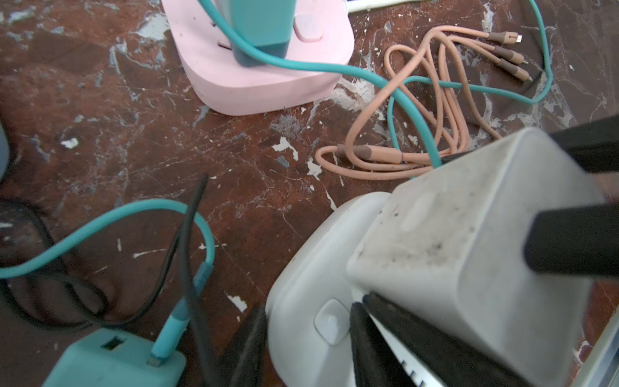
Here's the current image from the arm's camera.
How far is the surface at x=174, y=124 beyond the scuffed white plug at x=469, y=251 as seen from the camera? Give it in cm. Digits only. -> 7.7
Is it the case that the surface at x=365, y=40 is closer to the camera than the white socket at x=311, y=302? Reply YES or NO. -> NO
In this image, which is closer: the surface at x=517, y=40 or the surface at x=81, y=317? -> surface at x=81, y=317
